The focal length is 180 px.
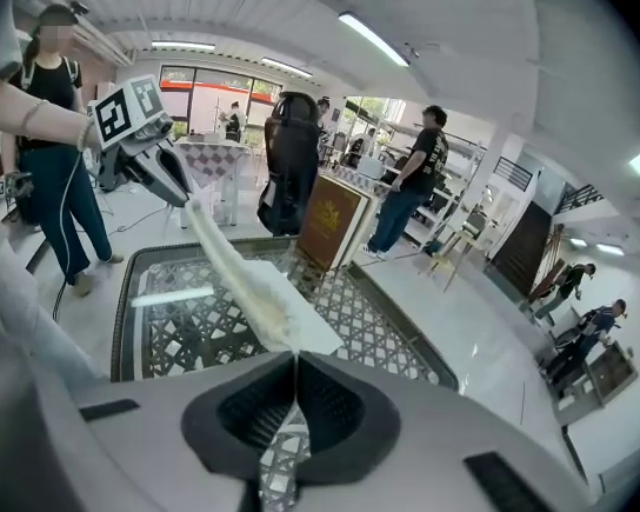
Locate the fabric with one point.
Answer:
(238, 278)

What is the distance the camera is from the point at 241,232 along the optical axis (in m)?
1.92

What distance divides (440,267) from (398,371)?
303.4 cm

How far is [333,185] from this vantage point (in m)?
0.43

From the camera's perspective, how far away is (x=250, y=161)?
14.675ft

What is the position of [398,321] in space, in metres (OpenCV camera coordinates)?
(0.210, 0.172, 0.437)

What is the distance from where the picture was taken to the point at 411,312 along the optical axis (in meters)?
1.61

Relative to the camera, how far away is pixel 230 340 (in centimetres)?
26.0

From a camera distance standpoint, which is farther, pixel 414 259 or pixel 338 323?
pixel 414 259

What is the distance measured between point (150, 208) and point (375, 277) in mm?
2743

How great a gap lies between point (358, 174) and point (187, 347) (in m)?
2.42

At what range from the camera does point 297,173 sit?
93.2 cm

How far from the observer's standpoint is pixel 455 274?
2.77 metres

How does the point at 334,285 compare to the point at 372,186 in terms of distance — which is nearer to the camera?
the point at 334,285

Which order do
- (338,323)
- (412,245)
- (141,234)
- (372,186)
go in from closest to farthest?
(338,323) → (141,234) → (372,186) → (412,245)

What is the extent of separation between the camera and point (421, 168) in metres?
1.48

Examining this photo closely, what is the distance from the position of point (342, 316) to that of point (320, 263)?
0.17 meters

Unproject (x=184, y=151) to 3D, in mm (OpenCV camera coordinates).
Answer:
(-1010, -823, 1011)
